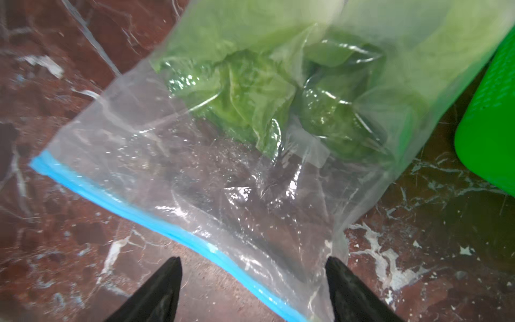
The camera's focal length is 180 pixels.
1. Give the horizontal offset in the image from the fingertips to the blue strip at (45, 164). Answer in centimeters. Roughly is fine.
Should be 22 cm left.
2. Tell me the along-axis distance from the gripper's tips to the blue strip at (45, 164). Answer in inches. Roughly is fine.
Approx. 4 in.
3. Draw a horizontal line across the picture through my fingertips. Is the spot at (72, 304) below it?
Yes.
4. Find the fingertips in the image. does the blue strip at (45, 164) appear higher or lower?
The blue strip at (45, 164) is higher in the image.
